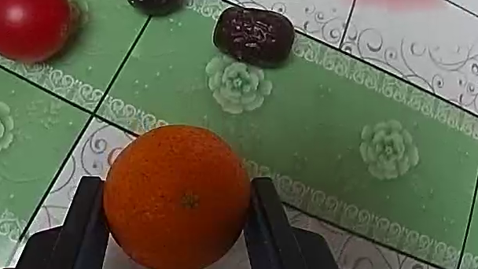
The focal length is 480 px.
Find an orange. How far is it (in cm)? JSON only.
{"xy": [177, 198], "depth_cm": 9.5}
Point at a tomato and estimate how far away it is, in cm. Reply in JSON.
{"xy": [23, 17], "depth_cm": 14.5}
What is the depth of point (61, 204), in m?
0.14
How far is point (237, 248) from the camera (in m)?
0.14
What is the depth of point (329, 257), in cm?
8.2
